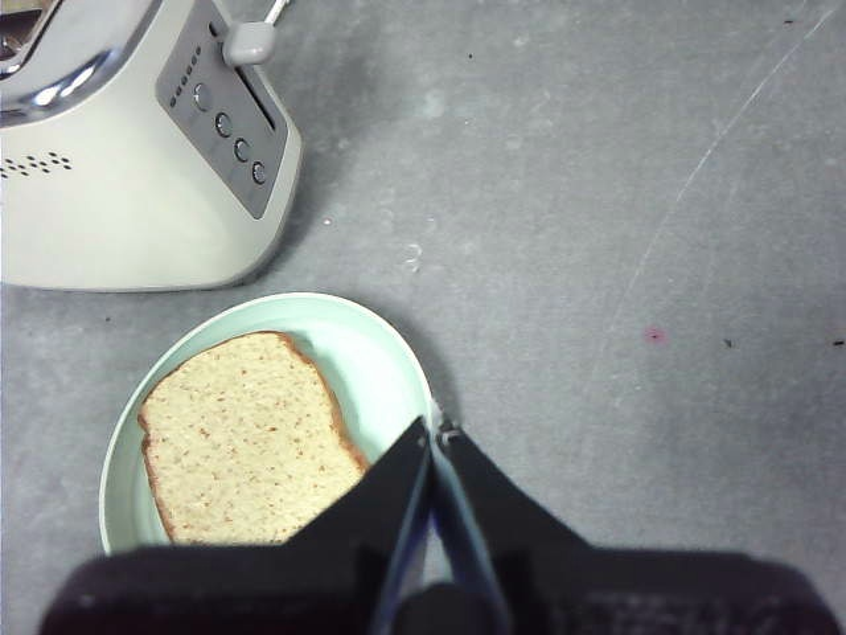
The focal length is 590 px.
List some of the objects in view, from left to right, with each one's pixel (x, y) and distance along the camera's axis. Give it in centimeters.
1. white toaster: [135, 158], 30.1 cm
2. bread slice: [245, 442], 33.7 cm
3. light green plate: [377, 380], 36.0 cm

